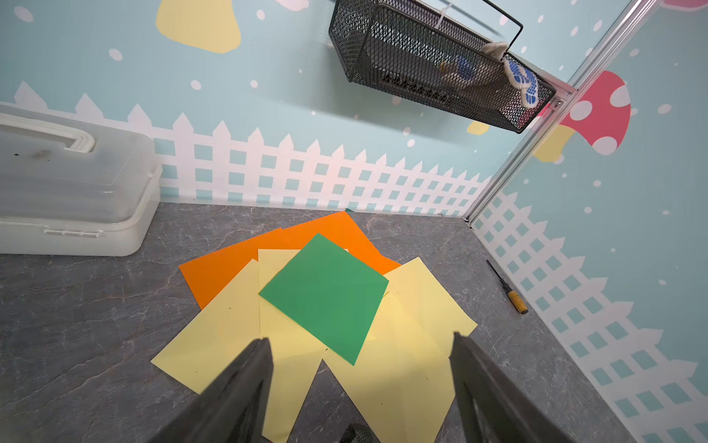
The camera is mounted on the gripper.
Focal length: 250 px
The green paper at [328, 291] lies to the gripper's left.
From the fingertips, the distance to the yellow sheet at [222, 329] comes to thirty-five centimetres.
